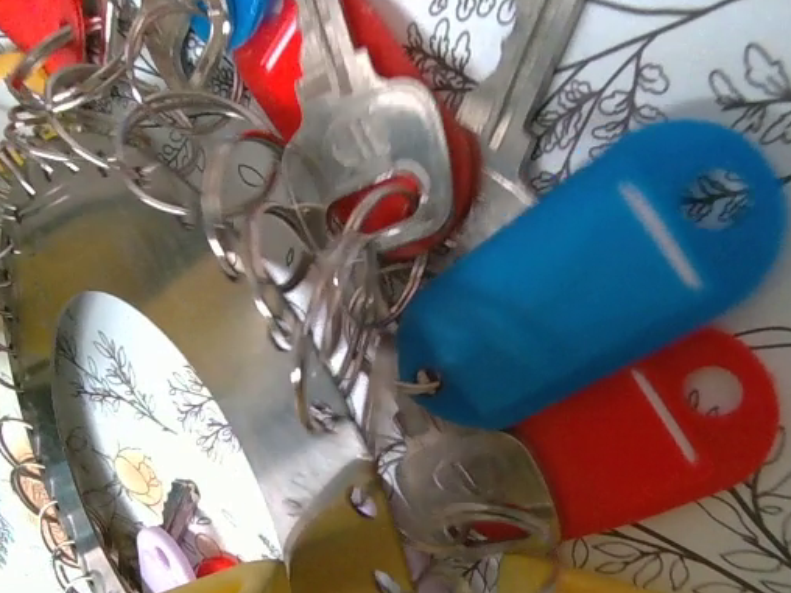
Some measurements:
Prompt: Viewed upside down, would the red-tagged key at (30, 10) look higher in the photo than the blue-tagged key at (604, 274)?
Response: no

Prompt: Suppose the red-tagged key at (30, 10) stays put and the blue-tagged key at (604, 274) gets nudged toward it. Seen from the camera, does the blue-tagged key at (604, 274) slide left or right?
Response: left

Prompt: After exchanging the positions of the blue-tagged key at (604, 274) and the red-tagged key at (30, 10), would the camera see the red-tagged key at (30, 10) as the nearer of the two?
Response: yes

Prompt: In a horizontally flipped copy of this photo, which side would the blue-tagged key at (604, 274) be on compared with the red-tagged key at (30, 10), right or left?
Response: left

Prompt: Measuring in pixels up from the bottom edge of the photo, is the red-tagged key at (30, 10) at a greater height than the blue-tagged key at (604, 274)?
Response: yes

